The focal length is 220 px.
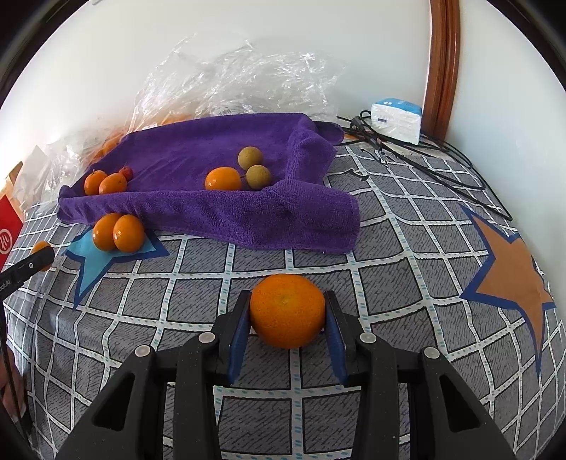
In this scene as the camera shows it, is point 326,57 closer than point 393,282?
No

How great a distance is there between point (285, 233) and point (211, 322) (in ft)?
0.254

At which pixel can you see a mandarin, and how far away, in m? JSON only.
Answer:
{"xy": [286, 311], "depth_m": 0.096}

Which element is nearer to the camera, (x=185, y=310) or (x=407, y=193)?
(x=185, y=310)

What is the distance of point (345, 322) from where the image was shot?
8.8cm

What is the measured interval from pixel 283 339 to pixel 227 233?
93 mm

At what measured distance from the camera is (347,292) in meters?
0.130

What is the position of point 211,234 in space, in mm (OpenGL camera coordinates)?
(-60, 6, -165)

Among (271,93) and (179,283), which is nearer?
(179,283)

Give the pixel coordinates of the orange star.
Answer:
[510, 273]

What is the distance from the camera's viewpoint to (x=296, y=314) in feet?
0.314

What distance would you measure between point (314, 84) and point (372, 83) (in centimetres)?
16.9

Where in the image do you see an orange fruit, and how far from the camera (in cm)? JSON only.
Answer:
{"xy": [222, 178], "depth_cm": 17.8}

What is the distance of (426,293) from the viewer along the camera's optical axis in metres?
0.112

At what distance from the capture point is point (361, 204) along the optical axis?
182 mm

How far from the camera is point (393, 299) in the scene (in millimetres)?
122

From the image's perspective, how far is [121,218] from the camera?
0.502 ft

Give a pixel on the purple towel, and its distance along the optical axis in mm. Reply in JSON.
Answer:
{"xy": [213, 208], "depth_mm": 151}

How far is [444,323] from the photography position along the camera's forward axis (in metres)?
0.102

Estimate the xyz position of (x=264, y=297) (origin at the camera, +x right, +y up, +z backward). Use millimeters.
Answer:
(-11, -27, -102)

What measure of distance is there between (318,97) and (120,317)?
42.6 centimetres
